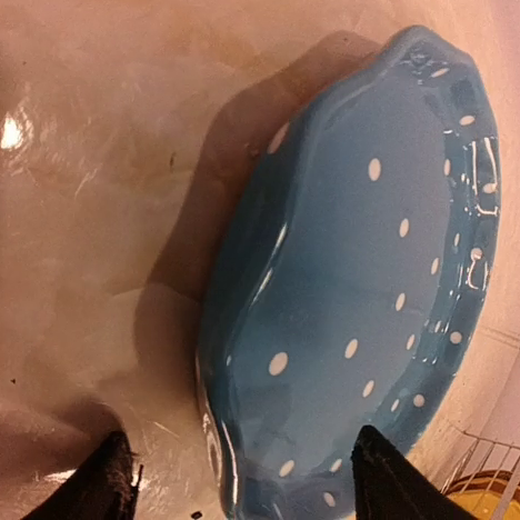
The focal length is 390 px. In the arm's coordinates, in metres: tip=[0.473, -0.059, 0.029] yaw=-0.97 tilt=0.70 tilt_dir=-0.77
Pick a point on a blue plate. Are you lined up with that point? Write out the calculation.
Blue plate: at (350, 278)
Spot straight below the gripper: (198, 411)
Error right in the image ~ 0.051 m
Error up in the image ~ 0.032 m
Image right, in the arm's axes = (cos(yaw), sin(yaw)) = (cos(-0.97), sin(-0.97)) = (0.565, -0.825)
Image up, in the arm's axes = (-sin(yaw), cos(yaw)) = (0.825, 0.565)
Move = error right * image right + error up * image up = 0.051 * (0.565, -0.825) + 0.032 * (0.825, 0.565) = (0.055, -0.024) m
Goal = tip + move = (0.473, -0.059) + (0.055, -0.024) = (0.528, -0.083) m
Length of the move = sqrt(0.055**2 + (-0.024)**2) = 0.060 m
Lined up (within 0.02 m)? 0.060 >= 0.02, so no
